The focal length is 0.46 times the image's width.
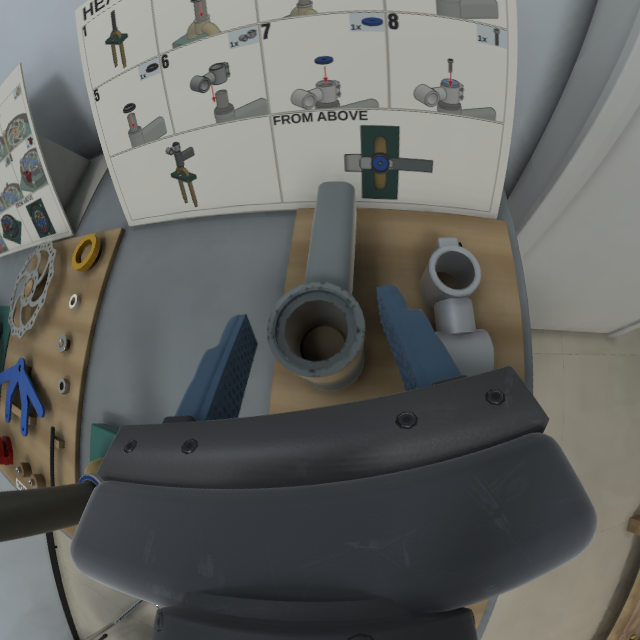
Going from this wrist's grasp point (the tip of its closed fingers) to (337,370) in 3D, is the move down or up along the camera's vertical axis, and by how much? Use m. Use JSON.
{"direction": "down", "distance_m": 0.026}

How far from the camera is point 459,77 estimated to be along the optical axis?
160mm

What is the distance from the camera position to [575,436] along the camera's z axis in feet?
2.561

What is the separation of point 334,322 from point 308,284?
0.137 ft

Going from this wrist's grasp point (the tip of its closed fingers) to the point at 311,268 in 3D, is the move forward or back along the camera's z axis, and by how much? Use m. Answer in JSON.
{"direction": "forward", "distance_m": 0.025}

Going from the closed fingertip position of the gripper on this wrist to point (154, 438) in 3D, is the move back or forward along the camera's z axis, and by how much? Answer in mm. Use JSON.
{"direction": "back", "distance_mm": 87}

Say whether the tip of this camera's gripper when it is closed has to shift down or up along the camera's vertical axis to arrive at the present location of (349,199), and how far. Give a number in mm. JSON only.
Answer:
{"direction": "up", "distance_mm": 82}

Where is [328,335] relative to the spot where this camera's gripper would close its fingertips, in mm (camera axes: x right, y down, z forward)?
(8, 11, 29)

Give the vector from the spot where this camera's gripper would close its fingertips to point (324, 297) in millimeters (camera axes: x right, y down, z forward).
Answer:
(5, -10, 4)

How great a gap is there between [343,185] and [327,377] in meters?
0.135

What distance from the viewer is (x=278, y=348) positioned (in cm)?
14.7

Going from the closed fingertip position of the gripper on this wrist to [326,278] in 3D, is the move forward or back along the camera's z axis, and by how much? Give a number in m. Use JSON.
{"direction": "forward", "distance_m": 0.020}

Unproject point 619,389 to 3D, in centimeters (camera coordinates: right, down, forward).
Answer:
(129.9, 30.1, 78.0)

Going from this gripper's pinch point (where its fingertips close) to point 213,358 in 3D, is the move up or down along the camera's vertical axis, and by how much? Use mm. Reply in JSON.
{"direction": "down", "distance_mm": 18}

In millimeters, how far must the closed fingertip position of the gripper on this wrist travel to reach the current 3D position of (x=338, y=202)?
88

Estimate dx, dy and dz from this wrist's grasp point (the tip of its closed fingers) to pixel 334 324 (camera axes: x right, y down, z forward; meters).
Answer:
(0.013, 0.005, 0.040)

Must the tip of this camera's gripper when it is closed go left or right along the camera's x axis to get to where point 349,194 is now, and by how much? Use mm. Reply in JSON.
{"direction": "right", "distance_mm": 24}

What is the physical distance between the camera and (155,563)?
0.115ft

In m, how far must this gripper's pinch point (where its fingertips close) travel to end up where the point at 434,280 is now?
0.090
